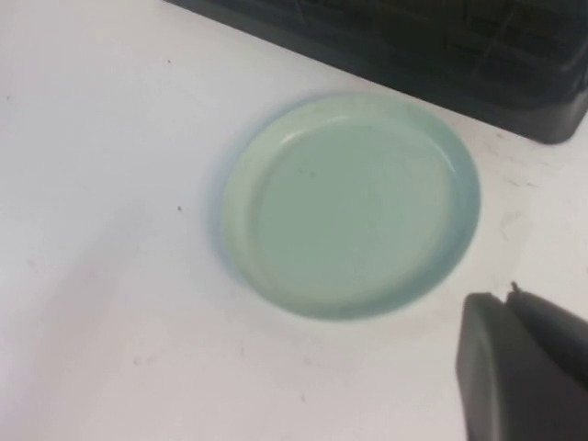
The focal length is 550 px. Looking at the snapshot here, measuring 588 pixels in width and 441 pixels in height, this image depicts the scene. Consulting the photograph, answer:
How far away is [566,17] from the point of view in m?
0.373

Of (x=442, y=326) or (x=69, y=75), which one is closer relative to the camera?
(x=442, y=326)

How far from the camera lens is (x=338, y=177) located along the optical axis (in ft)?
1.425

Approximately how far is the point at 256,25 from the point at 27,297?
0.306 meters

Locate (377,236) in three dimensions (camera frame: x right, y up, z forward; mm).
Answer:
(66, -7, 403)

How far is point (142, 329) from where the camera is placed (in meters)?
0.415

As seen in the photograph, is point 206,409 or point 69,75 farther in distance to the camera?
point 69,75

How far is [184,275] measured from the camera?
42.7 centimetres

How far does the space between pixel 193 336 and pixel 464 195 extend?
0.221 m

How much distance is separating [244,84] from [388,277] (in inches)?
9.03

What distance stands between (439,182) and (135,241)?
0.244 metres

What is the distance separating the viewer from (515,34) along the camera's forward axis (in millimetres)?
388

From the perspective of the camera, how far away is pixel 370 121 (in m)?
0.451

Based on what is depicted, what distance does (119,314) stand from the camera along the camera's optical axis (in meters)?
0.425

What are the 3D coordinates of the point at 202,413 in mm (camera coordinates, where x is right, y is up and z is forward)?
(-56, -126, 375)

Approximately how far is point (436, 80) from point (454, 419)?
24.4 cm

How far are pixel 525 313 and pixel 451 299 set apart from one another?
0.278 metres

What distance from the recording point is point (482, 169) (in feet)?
1.344

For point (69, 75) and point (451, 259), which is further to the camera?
point (69, 75)

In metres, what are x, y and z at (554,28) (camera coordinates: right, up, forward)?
(0.180, 0.133, 0.376)

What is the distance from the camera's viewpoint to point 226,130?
1.585ft
